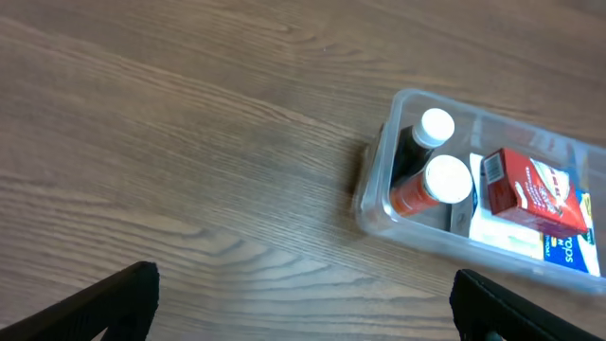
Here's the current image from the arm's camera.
In the gripper's forward direction, the gap from the tips to the white ribbed cap at pixel (434, 128) measures 17.4 centimetres.
Depth-wise, along the approach, the container at pixel (487, 132) lies in front of the fingers by 22.4 centimetres.
Only counting the approach direction, the red box at pixel (533, 199) is forward of the fingertip plane by 18.4 centimetres.
To reach the container at pixel (487, 132), the hand has to go right.
With respect to the fingers, the red box at pixel (533, 199) is located on the right.
